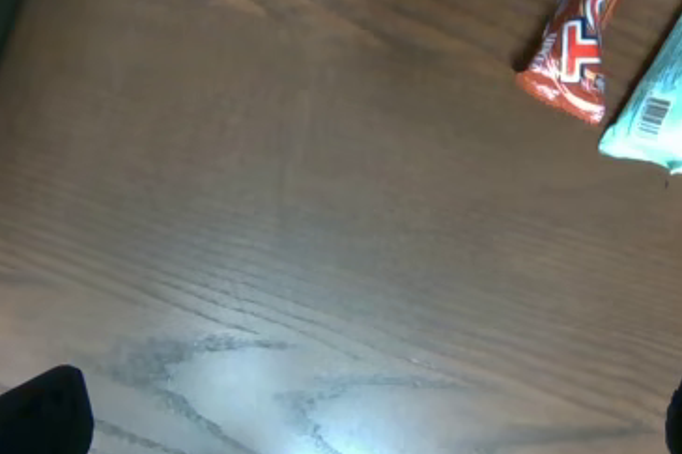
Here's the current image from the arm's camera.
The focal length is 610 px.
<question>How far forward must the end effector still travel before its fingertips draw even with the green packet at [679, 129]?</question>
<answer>I'd say 242 millimetres.</answer>
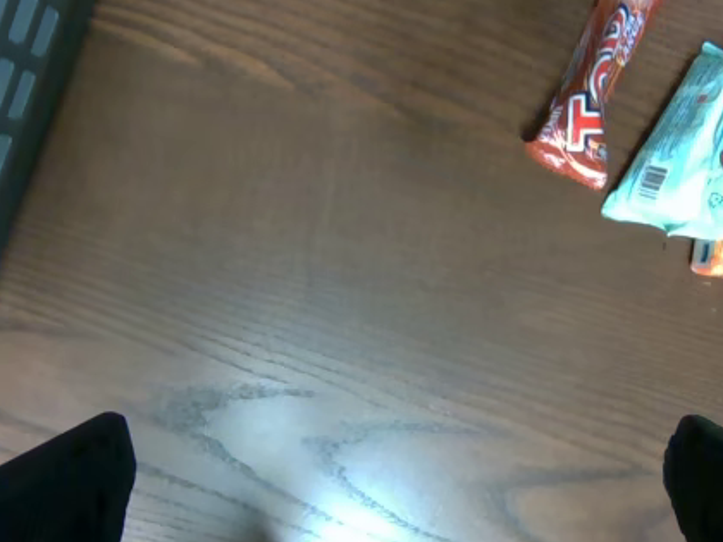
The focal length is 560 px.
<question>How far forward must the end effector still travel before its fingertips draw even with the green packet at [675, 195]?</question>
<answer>I'd say 242 millimetres.</answer>
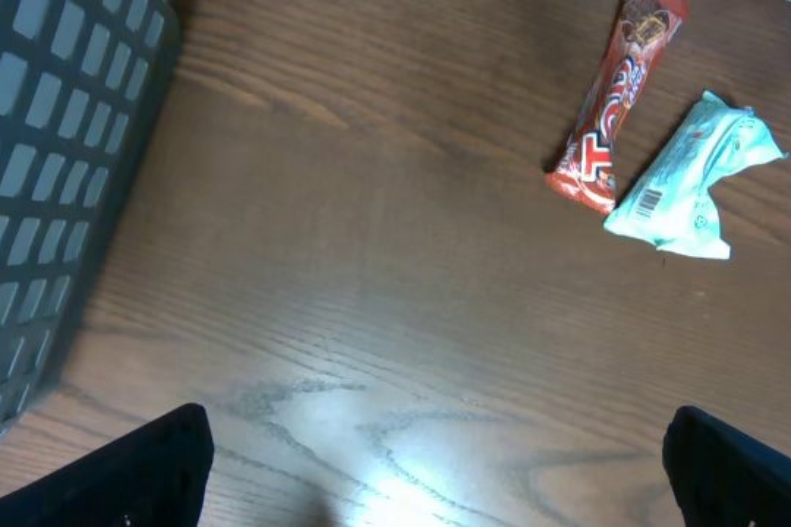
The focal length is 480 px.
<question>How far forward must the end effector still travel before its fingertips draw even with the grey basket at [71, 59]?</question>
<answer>I'd say 187 millimetres.</answer>
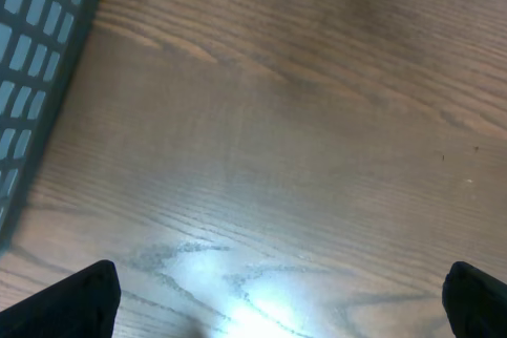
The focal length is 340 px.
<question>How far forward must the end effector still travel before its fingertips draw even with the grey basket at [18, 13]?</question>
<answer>I'd say 187 millimetres.</answer>
